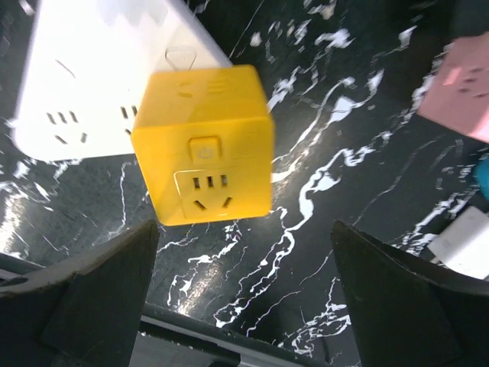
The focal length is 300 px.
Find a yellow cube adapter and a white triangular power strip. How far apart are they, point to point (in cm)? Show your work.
Yellow cube adapter: pixel (202, 135), depth ≈ 12.3 cm
White triangular power strip: pixel (95, 51), depth ≈ 15.1 cm
Difference in the image plane ≈ 7.6 cm
Depth difference = 15.1 - 12.3 = 2.8 cm
Distance = sqrt(difference in the image plane^2 + depth difference^2) = sqrt(7.6^2 + 2.8^2) = 8.1 cm
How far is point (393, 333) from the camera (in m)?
0.087
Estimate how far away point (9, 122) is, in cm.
20.3
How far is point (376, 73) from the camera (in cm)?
21.1
